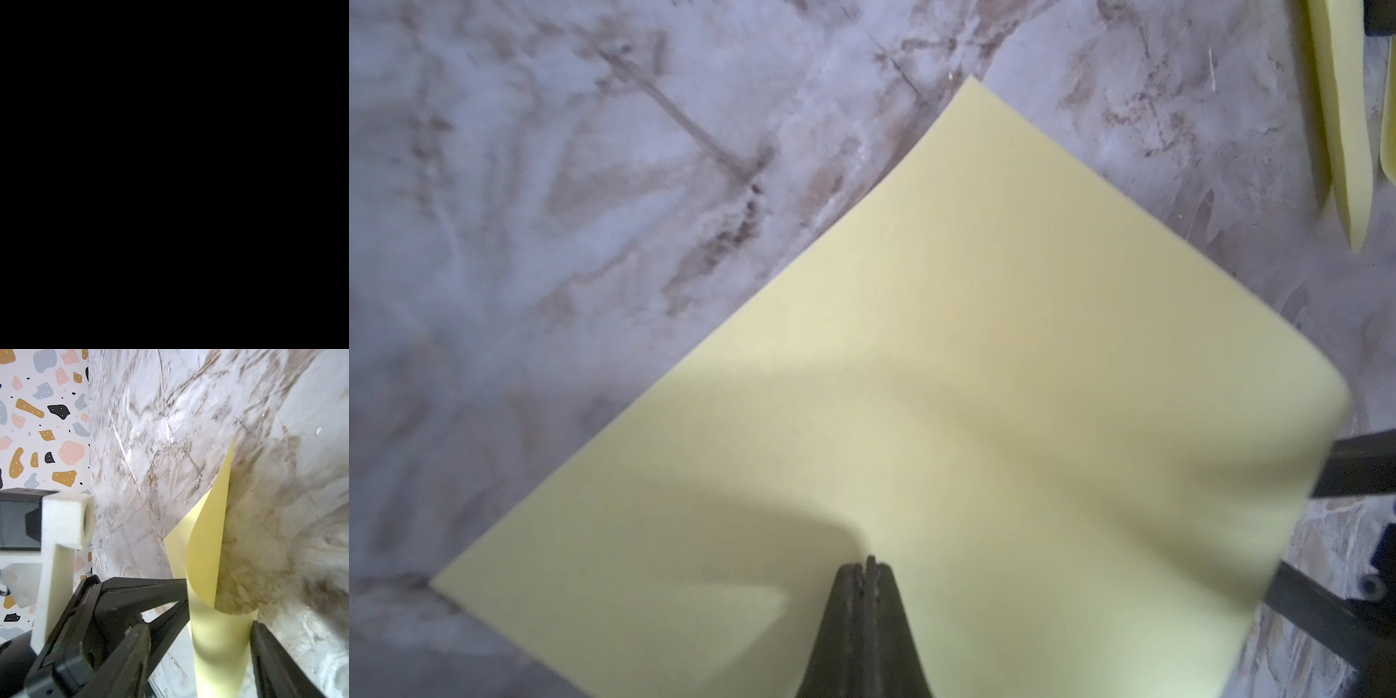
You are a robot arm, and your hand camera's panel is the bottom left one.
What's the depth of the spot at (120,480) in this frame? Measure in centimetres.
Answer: 33.6
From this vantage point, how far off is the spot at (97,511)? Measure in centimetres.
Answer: 46.8
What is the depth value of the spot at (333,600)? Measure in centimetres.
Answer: 8.8
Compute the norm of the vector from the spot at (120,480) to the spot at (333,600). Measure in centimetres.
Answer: 31.4
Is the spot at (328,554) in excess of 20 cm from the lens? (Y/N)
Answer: N
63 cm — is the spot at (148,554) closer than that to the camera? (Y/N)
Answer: Y
